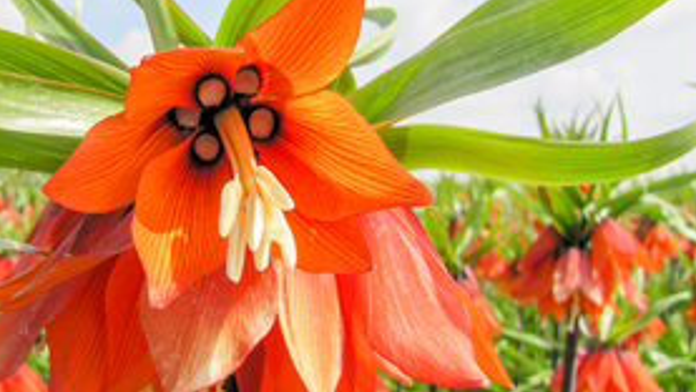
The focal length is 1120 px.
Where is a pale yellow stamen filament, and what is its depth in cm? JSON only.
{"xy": [252, 204], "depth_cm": 26.9}
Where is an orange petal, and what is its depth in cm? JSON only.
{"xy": [415, 307], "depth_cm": 27.3}
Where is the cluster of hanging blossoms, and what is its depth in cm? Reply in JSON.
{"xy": [239, 250], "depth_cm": 26.6}
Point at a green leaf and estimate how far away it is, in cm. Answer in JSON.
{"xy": [543, 31], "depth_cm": 26.4}
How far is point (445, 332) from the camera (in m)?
0.273
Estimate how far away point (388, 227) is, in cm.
28.2
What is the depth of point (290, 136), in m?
0.292
